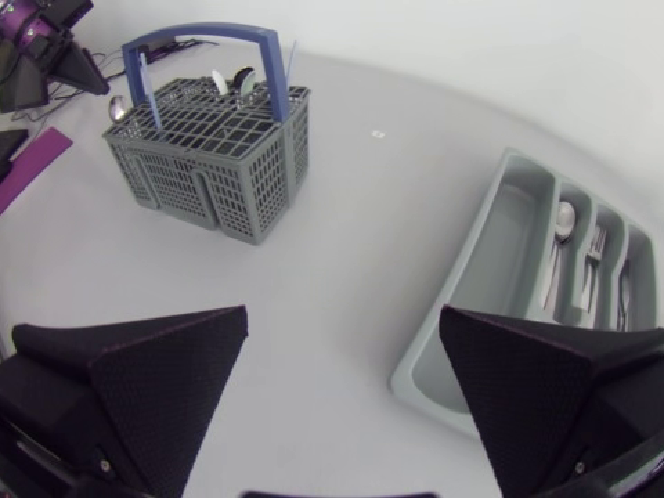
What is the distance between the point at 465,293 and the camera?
0.304 m

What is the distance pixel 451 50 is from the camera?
0.533m

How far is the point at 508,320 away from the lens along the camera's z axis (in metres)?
0.068

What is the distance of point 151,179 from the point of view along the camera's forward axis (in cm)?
31.4

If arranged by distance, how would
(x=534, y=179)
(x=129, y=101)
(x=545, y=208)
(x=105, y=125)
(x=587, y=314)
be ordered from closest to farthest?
(x=587, y=314) < (x=545, y=208) < (x=534, y=179) < (x=105, y=125) < (x=129, y=101)

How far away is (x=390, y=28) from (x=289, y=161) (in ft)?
1.629

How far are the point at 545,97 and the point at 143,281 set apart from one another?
76.4 centimetres

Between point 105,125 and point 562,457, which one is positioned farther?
point 105,125

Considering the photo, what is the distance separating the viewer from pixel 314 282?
314mm

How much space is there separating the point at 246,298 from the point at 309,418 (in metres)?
0.130

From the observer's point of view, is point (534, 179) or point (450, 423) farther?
point (534, 179)

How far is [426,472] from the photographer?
203mm

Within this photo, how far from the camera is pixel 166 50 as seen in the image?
0.793 m

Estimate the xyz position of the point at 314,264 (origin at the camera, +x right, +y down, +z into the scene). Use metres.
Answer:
(-0.018, 0.017, 0.327)

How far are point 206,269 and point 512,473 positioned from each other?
32.2 centimetres

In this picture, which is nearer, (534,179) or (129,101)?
(534,179)

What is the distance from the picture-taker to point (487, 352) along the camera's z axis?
2.75 inches

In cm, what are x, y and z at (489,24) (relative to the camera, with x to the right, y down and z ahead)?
(30.6, -44.2, 44.5)

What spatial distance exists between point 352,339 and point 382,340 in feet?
0.091

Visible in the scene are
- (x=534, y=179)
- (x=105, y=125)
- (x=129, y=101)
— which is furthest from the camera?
(x=129, y=101)

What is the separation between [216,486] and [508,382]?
0.831 feet

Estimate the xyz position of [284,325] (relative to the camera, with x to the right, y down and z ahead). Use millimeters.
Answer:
(-45, 72, 285)

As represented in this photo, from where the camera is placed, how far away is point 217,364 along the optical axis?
0.270 ft
